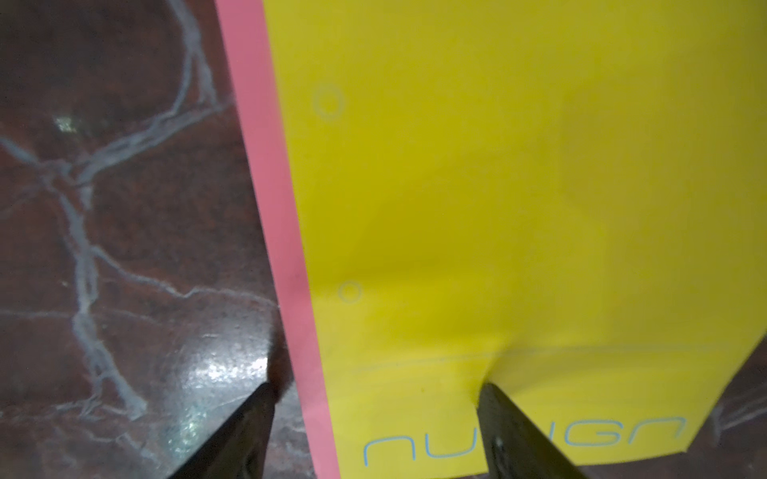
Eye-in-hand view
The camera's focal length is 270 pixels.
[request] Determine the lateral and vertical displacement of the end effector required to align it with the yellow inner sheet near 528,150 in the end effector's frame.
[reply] Move the gripper 1.6 in to the right and 3.0 in up.
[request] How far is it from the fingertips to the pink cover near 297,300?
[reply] That's about 1.7 in.
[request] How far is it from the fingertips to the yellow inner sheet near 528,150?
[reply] That's about 3.4 in.
